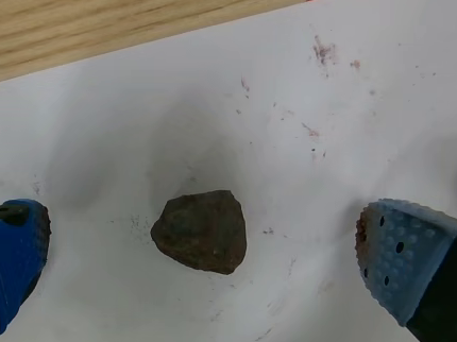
* **object width the dark brown mineral @ (x=199, y=231):** 1.0 in
* **measured depth of the dark brown mineral @ (x=199, y=231):** 4.1 in
